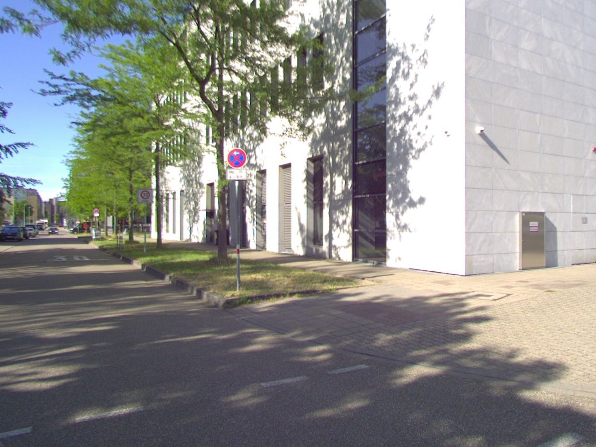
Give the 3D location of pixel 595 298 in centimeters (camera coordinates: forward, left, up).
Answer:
(778, -539, -132)

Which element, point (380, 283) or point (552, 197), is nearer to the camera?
point (380, 283)

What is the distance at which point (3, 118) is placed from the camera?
2705 cm

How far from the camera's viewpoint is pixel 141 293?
37.1ft

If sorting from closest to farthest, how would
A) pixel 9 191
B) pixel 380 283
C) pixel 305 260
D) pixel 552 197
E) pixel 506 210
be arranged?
1. pixel 380 283
2. pixel 506 210
3. pixel 552 197
4. pixel 305 260
5. pixel 9 191

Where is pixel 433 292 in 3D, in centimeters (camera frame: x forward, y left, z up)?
(954, -291, -143)

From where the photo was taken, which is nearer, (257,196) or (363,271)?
(363,271)

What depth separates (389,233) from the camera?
48.4ft

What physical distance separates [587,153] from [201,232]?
2703cm

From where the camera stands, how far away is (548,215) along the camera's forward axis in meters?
13.3

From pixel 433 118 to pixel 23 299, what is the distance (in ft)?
36.2

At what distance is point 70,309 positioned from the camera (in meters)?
9.21

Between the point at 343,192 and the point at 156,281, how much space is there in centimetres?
728

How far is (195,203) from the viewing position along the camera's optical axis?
36848mm

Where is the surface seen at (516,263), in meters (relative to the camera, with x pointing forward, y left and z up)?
(12.66, -6.34, -1.14)

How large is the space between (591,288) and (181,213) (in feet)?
121

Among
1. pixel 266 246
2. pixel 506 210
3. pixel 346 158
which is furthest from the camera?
pixel 266 246

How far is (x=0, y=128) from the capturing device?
93.6 ft

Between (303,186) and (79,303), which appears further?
(303,186)

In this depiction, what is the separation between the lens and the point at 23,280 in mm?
14401

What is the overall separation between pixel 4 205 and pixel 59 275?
48.9 ft

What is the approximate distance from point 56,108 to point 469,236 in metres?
21.4

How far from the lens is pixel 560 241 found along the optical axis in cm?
1365
